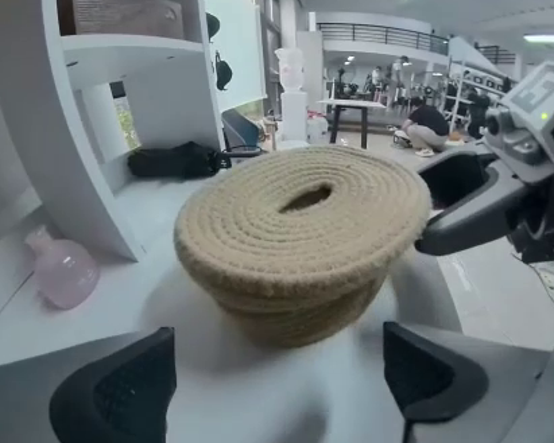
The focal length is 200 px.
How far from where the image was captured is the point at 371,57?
3.372 meters

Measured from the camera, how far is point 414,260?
19.7cm

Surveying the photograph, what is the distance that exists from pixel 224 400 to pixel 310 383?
0.062m

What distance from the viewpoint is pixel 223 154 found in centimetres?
37.6

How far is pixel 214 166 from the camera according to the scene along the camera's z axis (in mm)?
386

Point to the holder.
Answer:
(306, 232)

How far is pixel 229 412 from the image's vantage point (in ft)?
0.336

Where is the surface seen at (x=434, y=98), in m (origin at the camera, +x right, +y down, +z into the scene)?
(3.244, -2.628, 3.236)

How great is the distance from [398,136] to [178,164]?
348.1 cm

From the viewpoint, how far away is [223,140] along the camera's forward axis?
0.413 meters

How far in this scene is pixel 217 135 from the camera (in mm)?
389

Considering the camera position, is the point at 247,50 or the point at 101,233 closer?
the point at 101,233

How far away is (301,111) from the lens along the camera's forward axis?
2.239m

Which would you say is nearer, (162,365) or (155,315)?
(162,365)

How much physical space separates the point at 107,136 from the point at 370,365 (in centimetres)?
66.6

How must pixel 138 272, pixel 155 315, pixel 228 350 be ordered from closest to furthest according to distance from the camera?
pixel 228 350
pixel 155 315
pixel 138 272

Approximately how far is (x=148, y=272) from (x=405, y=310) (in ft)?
0.879

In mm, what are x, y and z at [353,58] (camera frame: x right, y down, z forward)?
(1567, -3452, 3482)
